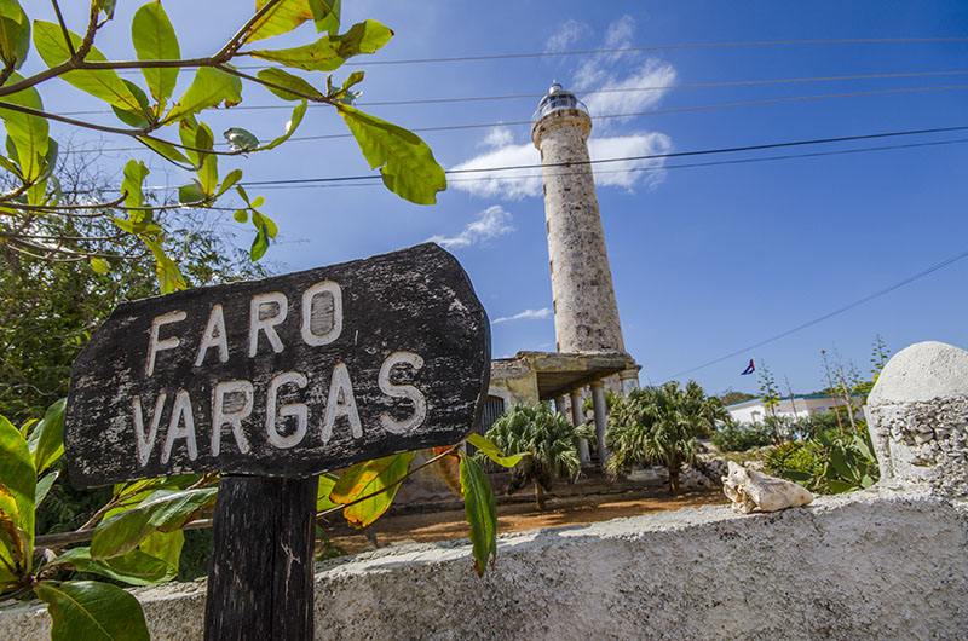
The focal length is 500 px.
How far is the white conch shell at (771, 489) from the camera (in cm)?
126.4
